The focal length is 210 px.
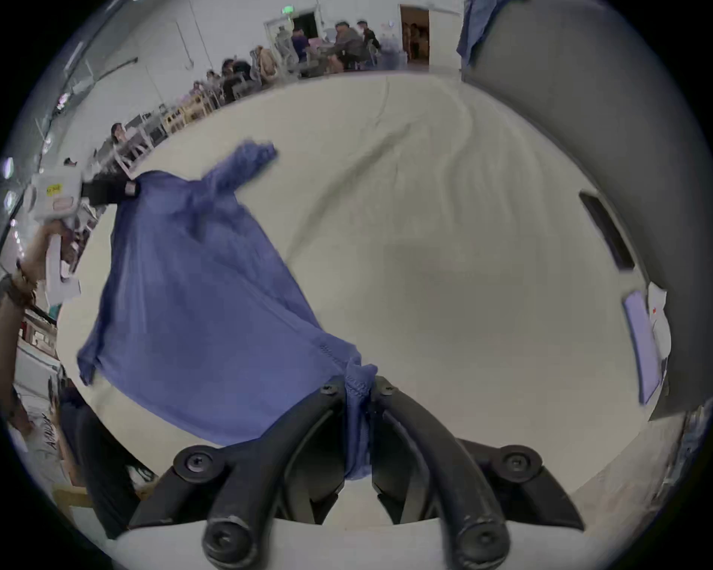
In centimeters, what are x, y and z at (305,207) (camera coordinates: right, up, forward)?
(-6.3, 9.6, 24.9)

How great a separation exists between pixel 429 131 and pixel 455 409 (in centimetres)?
43.7

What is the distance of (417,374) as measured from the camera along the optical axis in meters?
0.156

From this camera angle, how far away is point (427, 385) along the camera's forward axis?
15.1 centimetres

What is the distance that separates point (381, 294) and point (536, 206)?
26.5cm

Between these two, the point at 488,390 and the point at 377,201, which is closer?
the point at 488,390

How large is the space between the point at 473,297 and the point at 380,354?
99 millimetres

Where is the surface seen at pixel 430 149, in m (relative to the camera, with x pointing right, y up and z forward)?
(0.120, 0.222, 0.289)

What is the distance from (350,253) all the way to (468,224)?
137 millimetres

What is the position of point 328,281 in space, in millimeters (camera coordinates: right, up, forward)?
(-26, 3, 200)

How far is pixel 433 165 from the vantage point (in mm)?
267

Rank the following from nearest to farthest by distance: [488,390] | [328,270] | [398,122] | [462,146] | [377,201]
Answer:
[488,390]
[328,270]
[377,201]
[462,146]
[398,122]

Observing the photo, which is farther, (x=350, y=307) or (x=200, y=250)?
(x=200, y=250)

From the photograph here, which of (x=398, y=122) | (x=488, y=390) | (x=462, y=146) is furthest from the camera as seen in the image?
(x=398, y=122)

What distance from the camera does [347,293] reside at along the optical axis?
0.630 feet

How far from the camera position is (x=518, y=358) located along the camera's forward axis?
0.147 meters

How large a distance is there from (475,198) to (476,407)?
0.238m

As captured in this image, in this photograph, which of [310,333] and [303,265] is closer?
[310,333]

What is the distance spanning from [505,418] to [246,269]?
0.966 feet

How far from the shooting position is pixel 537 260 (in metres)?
0.184

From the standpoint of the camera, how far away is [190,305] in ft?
0.568

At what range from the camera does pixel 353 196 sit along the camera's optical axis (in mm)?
248

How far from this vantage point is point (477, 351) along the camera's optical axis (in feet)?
0.515
